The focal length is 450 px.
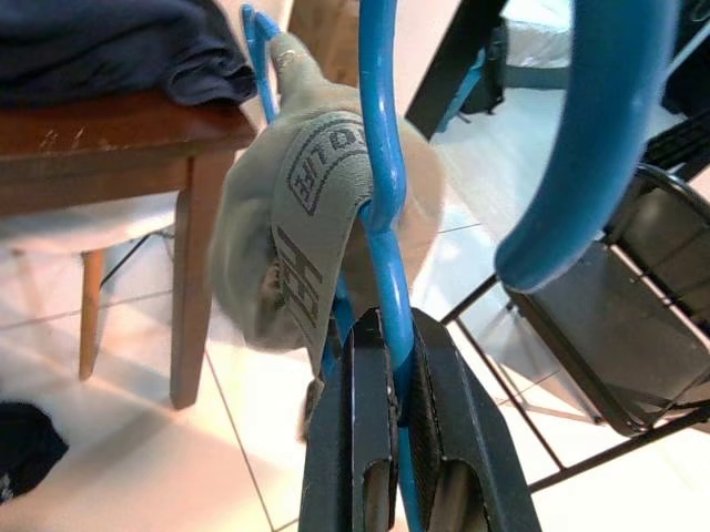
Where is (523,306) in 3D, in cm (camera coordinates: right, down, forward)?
(30.7, 9.2, 80.9)

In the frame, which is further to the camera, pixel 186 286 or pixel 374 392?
pixel 186 286

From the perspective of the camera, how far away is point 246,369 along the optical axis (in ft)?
3.091

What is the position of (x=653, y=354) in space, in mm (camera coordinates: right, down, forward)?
(549, 181, 809)

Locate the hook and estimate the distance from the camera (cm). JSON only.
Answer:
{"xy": [605, 133], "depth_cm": 6.8}

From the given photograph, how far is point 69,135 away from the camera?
12.93 inches

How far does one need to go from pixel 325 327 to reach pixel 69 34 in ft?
1.052

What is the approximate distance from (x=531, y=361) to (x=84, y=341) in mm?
1006

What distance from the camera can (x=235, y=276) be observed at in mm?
179

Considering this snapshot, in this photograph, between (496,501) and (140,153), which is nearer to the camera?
(496,501)

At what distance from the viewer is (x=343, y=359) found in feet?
0.272

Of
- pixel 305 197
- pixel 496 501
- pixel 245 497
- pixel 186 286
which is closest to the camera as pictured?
pixel 496 501

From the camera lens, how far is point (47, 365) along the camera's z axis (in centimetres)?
86.4

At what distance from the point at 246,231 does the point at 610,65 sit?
0.419ft

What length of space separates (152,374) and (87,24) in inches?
29.36

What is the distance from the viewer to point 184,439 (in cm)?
84.6

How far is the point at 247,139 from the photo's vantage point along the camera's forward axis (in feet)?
1.336

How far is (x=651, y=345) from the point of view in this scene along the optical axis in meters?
0.820
